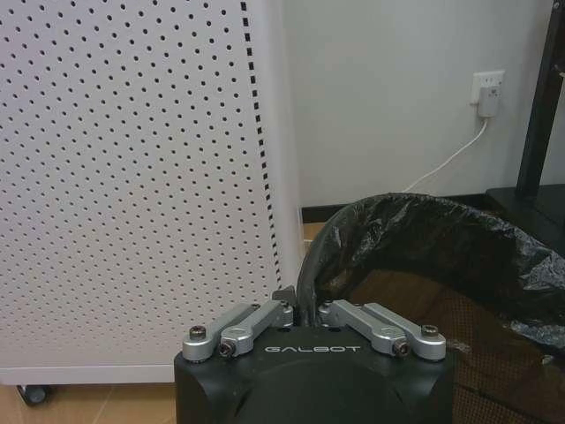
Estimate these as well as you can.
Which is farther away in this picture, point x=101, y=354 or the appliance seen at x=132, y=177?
Point x=101, y=354.

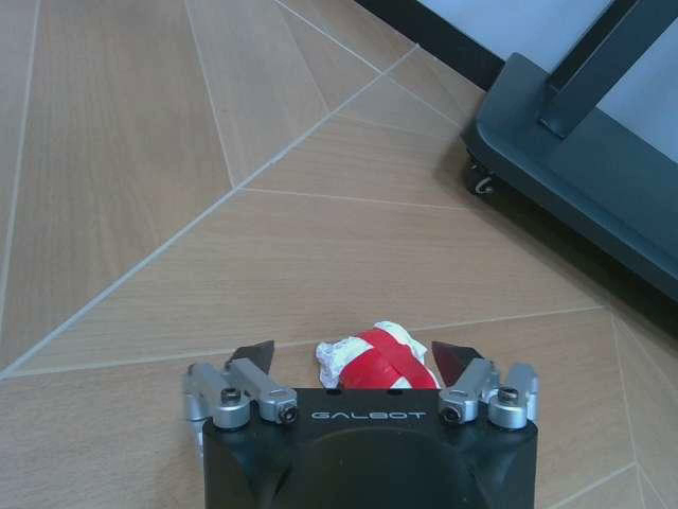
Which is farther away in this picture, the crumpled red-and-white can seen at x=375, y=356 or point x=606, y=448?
Point x=606, y=448.

